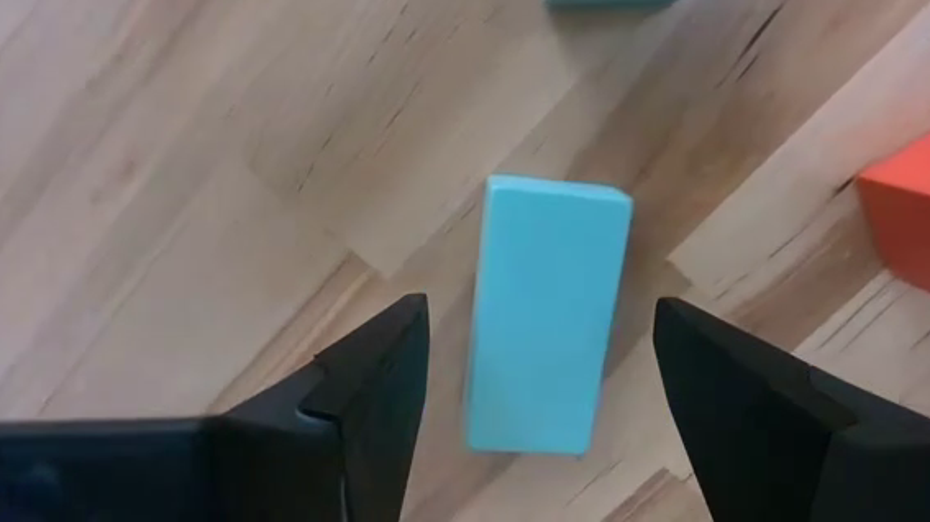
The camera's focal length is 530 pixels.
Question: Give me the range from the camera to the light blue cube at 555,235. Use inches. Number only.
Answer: 4.0

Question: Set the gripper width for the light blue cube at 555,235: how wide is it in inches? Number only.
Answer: 1.1

